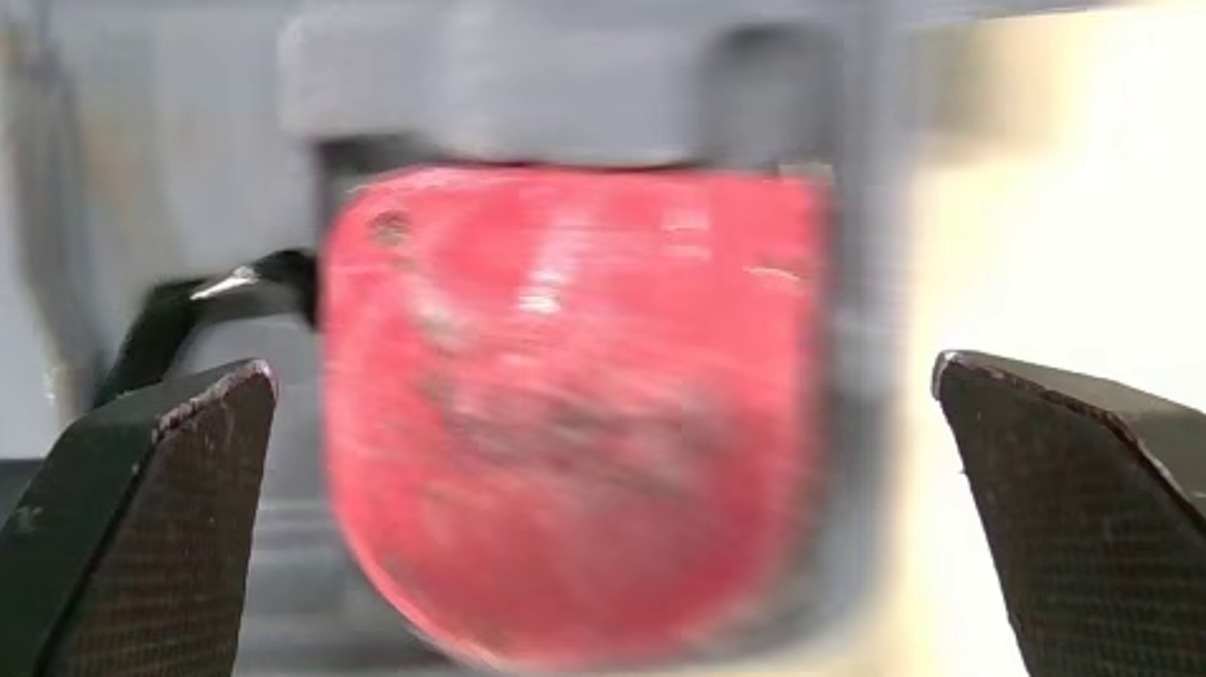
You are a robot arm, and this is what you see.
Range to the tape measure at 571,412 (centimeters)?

10.9cm

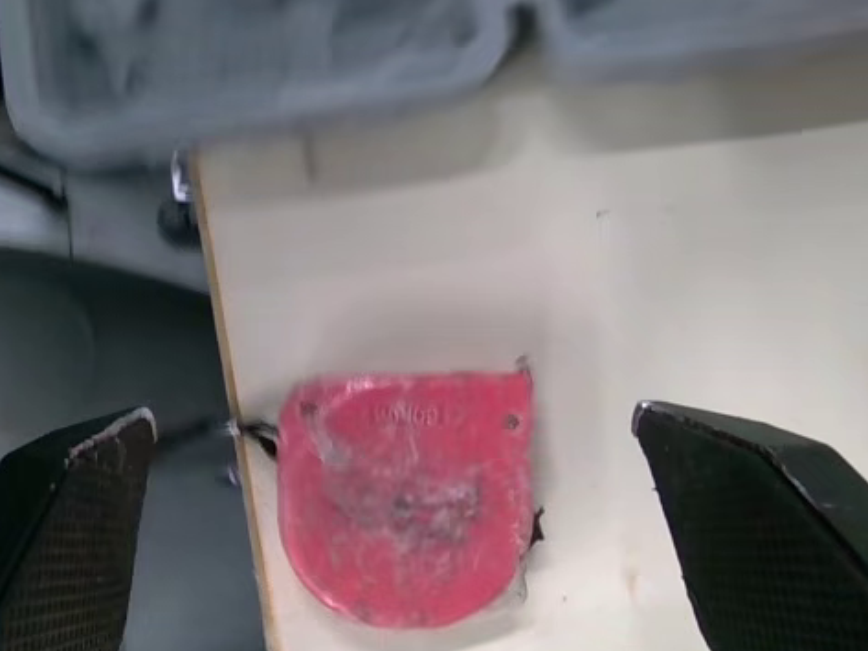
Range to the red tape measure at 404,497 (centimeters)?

16.0cm

